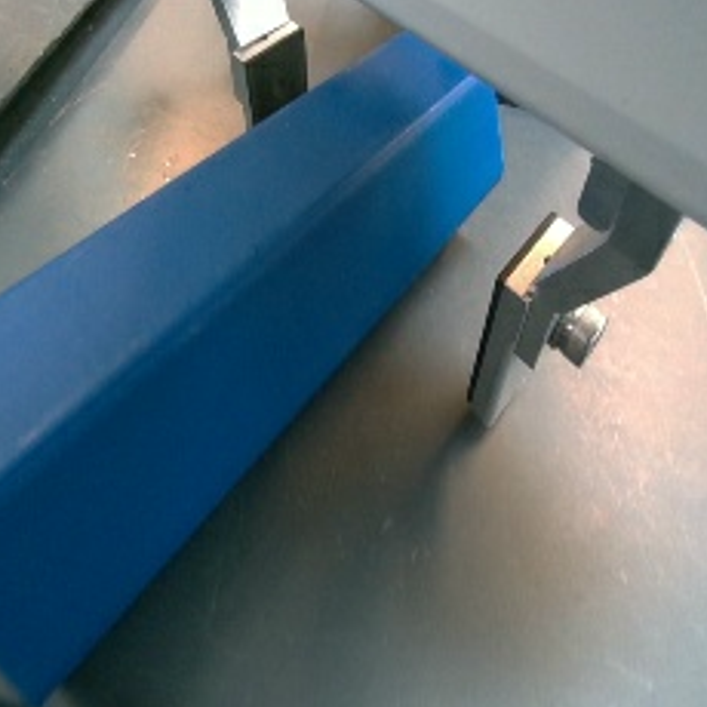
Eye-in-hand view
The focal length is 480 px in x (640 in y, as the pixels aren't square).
- depth of pixel (50,364): 79 millimeters
- pixel (268,275) depth estimate: 102 millimeters
- Distance (pixel (542,284), pixel (268,275)): 60 millimeters
